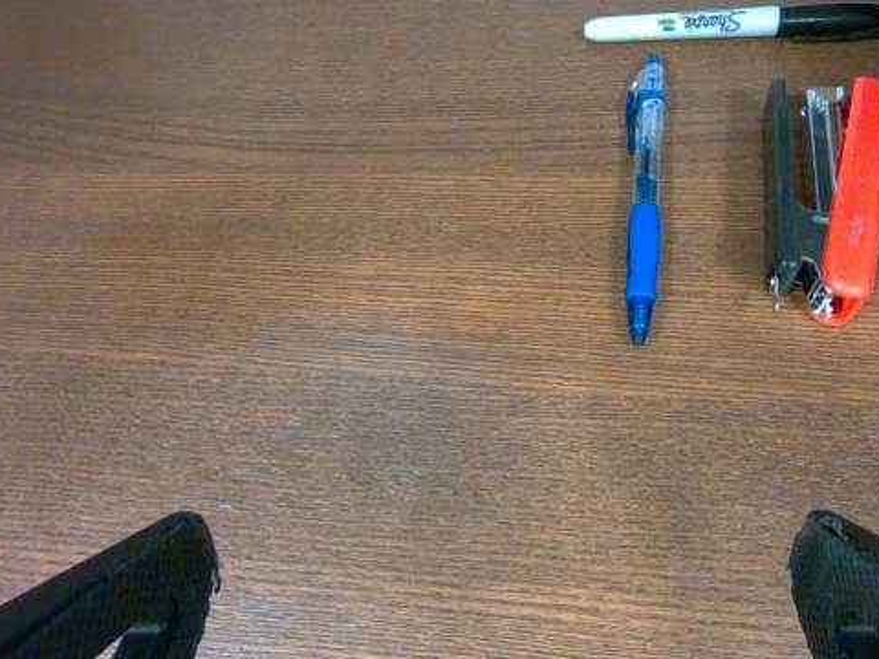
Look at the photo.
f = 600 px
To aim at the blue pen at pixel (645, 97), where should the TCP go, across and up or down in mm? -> Right by 57 mm, up by 50 mm
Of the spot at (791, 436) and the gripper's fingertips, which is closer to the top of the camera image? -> The spot at (791, 436)
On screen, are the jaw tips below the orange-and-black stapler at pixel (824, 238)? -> Yes
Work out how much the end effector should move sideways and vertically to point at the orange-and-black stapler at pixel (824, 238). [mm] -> Right by 104 mm, up by 13 mm
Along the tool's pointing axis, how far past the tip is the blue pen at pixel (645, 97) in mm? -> Roughly 199 mm
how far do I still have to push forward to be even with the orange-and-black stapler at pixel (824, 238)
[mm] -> Roughly 119 mm
